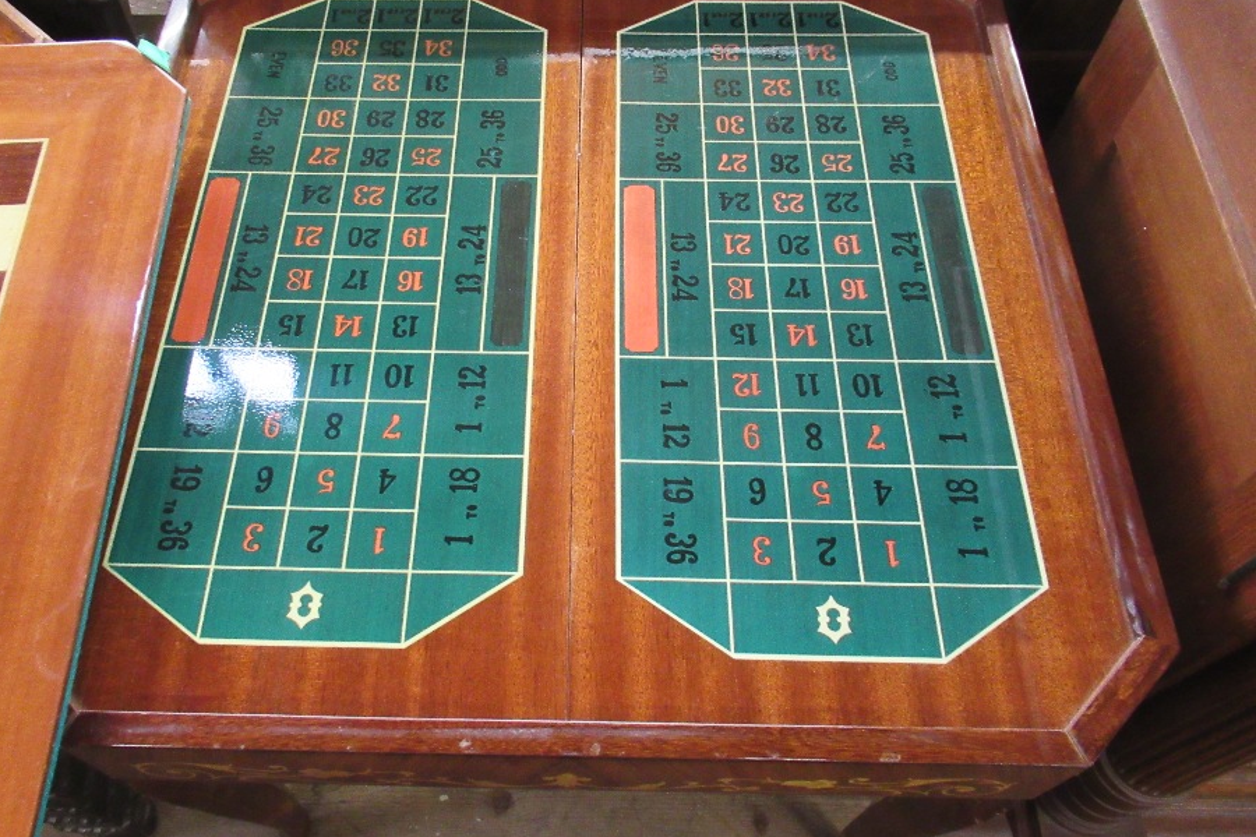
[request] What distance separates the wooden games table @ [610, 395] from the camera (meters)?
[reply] 0.948 meters
